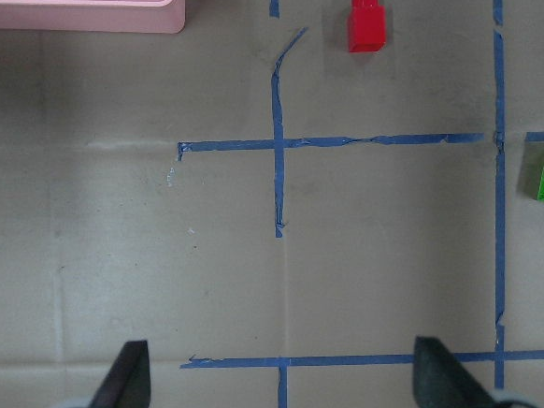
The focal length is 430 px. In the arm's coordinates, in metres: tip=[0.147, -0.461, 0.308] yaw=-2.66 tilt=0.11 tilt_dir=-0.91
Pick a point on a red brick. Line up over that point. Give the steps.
Red brick: at (365, 21)
Going straight down, the gripper lands at: (265, 250)
Gap right in the picture ≈ 0.103 m
Gap up in the picture ≈ 0.234 m
Picture right, in the arm's axes = (cos(yaw), sin(yaw)) = (cos(-2.66), sin(-2.66)) = (-0.886, -0.463)
Picture up, in the arm's axes = (-sin(yaw), cos(yaw)) = (0.463, -0.886)
Move = gap right × picture right + gap up × picture up = 0.103 × (-0.886, -0.463) + 0.234 × (0.463, -0.886) = (0.017, -0.255) m
Target = tip + move = (0.147, -0.461) + (0.017, -0.255) = (0.164, -0.716) m
Distance to move = √(0.017² + (-0.255)²) = 0.256 m
Lined up before the move (within 0.02 m)? 0.256 ≥ 0.02, so no
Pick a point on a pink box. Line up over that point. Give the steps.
Pink box: at (57, 17)
Going straight down, the gripper lands at: (265, 250)
Gap right in the picture ≈ -0.195 m
Gap up in the picture ≈ 0.231 m
Picture right, in the arm's axes = (cos(yaw), sin(yaw)) = (cos(-2.66), sin(-2.66)) = (-0.886, -0.463)
Picture up, in the arm's axes = (-sin(yaw), cos(yaw)) = (0.463, -0.886)
Move = gap right × picture right + gap up × picture up = -0.195 × (-0.886, -0.463) + 0.231 × (0.463, -0.886) = (0.280, -0.114) m
Target = tip + move = (0.147, -0.461) + (0.280, -0.114) = (0.427, -0.575) m
Distance to move = √(0.280² + (-0.114)²) = 0.302 m
Lined up before the move (within 0.02 m)? 0.302 ≥ 0.02, so no
